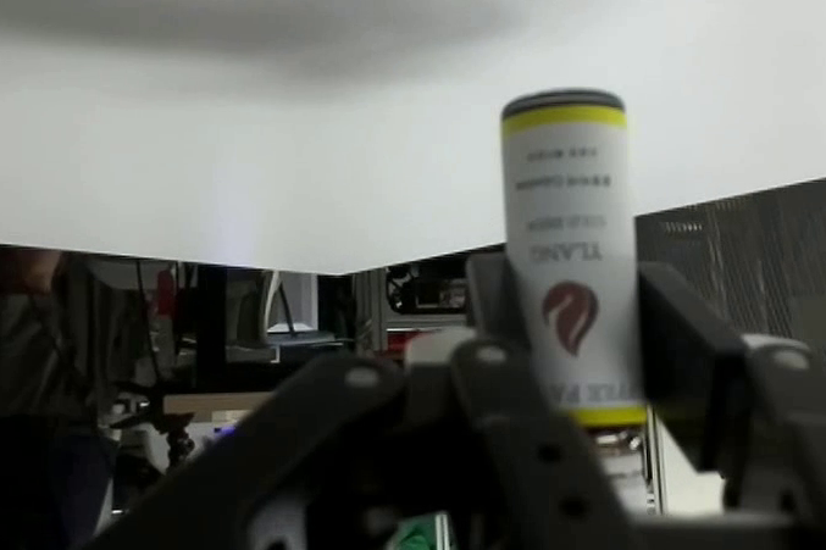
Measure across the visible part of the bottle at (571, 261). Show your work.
Actual span: about 2.2 cm
Edge pixels: (509, 265), (634, 257)
Span in pixels = sqrt((634 - 509)^2 + (265 - 257)^2) = 125 px
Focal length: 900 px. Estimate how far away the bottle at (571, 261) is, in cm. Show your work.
Depth = focal length * actual span / span in pixels = 900 * 2.2 / 125 = 15.8 cm
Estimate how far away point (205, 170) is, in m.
0.295
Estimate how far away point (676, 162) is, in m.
0.310
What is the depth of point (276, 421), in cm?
11.1
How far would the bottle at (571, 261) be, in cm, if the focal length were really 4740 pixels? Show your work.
Depth = focal length * actual span / span in pixels = 4740 * 2.2 / 125 = 83.4 cm
